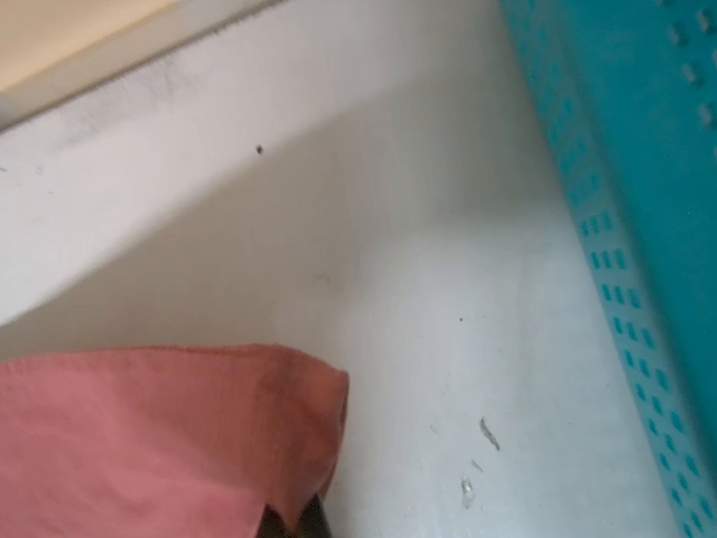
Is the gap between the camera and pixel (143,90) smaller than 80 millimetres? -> nope
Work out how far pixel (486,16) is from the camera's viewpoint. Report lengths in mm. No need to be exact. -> 172 millimetres
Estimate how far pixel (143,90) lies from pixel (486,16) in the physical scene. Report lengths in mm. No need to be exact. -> 156 millimetres
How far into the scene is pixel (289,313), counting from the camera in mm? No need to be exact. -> 170 millimetres
